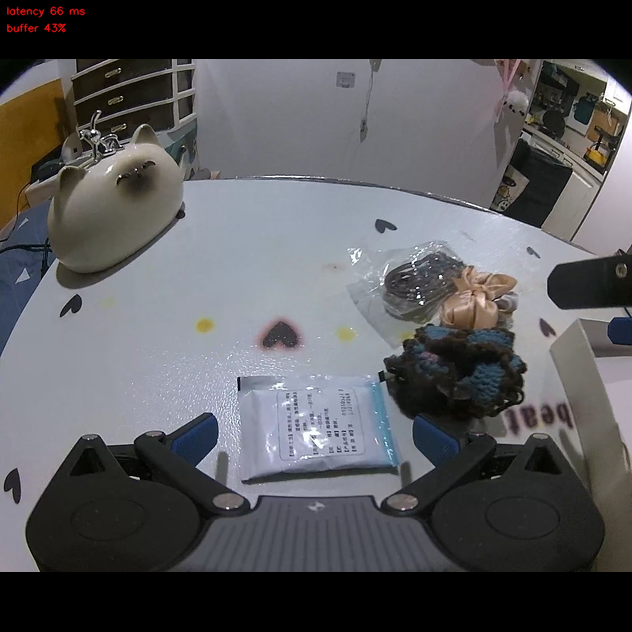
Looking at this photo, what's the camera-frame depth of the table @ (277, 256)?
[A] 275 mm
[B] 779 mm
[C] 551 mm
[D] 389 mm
A
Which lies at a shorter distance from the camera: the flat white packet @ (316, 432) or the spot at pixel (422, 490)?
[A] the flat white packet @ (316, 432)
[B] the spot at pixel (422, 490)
B
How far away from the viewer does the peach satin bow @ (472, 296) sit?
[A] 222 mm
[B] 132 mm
A
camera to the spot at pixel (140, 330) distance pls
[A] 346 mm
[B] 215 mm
B
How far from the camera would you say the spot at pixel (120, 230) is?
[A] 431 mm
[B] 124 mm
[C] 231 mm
C
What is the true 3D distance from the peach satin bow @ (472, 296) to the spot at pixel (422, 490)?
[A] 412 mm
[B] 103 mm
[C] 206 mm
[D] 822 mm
C
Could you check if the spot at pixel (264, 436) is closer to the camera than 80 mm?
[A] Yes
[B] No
B
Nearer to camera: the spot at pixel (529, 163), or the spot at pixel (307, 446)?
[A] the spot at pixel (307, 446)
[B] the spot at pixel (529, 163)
A
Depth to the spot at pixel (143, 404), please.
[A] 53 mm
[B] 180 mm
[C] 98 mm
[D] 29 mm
B
